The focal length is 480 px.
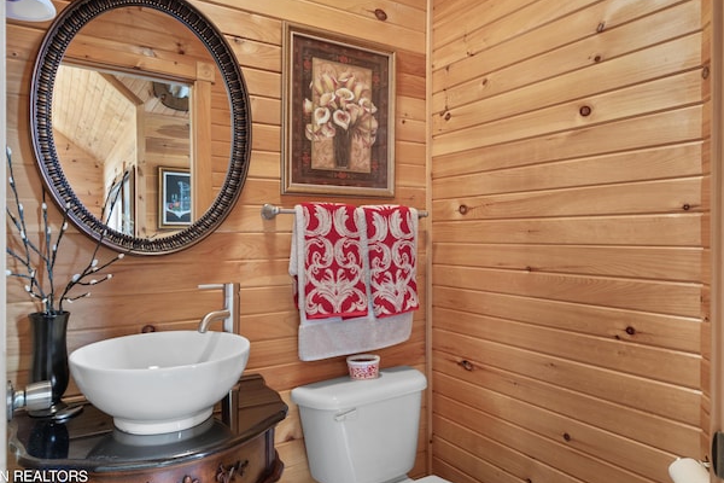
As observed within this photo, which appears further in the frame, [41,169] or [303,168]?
[303,168]

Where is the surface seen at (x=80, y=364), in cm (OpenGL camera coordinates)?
(-62, -27, -105)

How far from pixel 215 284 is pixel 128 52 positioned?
76cm

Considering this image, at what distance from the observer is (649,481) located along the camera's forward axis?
4.17 feet

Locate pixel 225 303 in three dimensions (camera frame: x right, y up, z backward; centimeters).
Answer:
(-42, -19, -147)

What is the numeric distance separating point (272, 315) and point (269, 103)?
2.47ft

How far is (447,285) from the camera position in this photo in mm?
1959

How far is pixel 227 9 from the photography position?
1.60 m

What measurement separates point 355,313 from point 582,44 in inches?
44.3

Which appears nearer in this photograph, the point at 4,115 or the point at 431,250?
the point at 4,115

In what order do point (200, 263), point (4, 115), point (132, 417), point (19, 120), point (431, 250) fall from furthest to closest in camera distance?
point (431, 250) → point (200, 263) → point (19, 120) → point (132, 417) → point (4, 115)

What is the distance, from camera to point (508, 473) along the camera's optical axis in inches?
65.8

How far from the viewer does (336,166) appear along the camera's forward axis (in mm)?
1837

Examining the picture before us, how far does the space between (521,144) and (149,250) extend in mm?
1266

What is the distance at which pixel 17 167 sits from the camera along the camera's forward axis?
1.31m

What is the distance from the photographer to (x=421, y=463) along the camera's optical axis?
203 centimetres

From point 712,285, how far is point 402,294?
4.12 feet

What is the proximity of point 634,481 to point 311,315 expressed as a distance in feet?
3.46

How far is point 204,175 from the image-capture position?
156cm

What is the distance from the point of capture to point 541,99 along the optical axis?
156 centimetres

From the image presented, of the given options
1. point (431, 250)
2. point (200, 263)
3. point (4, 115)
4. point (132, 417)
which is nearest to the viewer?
point (4, 115)

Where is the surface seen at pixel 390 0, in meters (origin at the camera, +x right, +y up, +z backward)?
(0.12, 0.98, -1.94)

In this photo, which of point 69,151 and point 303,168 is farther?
point 303,168
